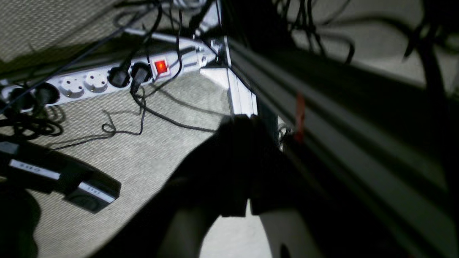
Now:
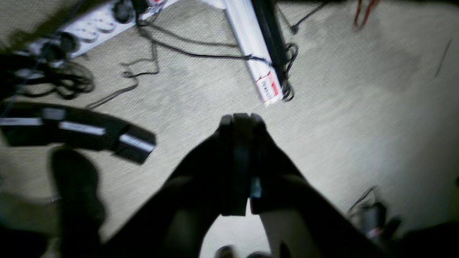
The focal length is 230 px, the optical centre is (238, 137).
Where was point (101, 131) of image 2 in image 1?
[56, 176]
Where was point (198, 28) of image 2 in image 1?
[195, 96]
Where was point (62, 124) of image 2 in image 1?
[12, 162]
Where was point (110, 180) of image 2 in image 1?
[54, 222]
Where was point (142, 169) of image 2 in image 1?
[95, 215]
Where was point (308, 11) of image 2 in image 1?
hidden
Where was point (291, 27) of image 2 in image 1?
hidden
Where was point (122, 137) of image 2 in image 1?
[79, 185]
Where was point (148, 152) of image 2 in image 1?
[106, 202]
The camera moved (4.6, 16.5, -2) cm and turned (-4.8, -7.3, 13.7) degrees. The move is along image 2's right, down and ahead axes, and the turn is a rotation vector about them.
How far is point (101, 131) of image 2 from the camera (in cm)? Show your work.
Match in image 1: (56, 176)
Lens distortion: small
With the camera's turn undone = (56, 176) rotated by (4.8, 7.3, -13.7) degrees = (112, 189)
Shift in y = 189 - 131 = 58 px
Pixels from centre = 189 - 137 = 52 px
Depth = (focal length × move down - pixels from centre × move ahead) / shift = (230 × 16.5 - 52 × (-2)) / 58 = (3795 - (-104)) / 58 = 3899 / 58 = 67.2 cm
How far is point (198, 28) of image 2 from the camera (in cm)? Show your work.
Match in image 1: (195, 96)
Lens distortion: small
With the camera's turn undone = (195, 96) rotated by (4.8, 7.3, -13.7) degrees = (213, 85)
Shift in y = 85 - 28 = 57 px
Pixels from centre = 85 - 137 = -52 px
Depth = (focal length × move down - pixels from centre × move ahead) / shift = (230 × 16.5 - (-52) × (-2)) / 57 = (3795 - 104) / 57 = 3691 / 57 = 64.8 cm
